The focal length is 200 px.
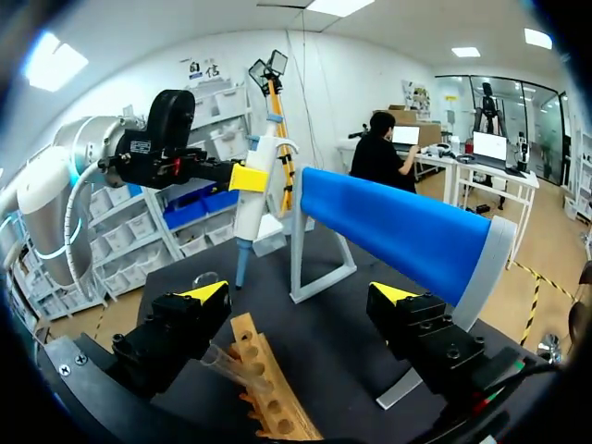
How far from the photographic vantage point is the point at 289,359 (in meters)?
0.270

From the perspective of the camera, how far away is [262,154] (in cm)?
19.8

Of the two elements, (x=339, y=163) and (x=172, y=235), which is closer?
(x=172, y=235)

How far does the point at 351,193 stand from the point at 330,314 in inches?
10.18

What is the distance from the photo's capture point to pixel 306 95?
7.490 feet

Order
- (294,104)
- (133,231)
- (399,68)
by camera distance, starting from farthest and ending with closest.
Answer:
(399,68) > (294,104) > (133,231)

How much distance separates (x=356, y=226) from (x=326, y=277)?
25.8 cm

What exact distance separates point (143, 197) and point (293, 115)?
1.978m

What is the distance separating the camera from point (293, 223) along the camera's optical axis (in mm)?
333

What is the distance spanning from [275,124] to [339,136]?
110.10 inches

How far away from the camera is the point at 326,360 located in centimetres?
25.7

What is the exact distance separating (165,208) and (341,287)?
2.089m

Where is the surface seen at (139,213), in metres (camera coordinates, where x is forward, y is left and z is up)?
(1.660, 1.823, 0.029)

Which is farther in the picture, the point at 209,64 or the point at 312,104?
the point at 312,104

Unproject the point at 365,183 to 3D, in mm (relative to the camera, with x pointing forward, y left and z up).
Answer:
(189, -67, 33)

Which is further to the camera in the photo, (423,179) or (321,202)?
(423,179)

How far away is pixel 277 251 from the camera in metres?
0.578

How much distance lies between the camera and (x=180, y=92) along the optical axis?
0.151 meters

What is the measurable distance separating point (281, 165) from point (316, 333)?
2.294 metres

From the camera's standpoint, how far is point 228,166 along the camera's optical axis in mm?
175

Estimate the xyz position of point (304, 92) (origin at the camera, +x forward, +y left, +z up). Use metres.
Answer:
(2.251, -0.064, 1.662)

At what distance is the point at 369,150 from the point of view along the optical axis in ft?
4.710

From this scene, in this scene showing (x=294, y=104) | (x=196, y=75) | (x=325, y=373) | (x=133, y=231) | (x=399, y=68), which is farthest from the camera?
(x=399, y=68)
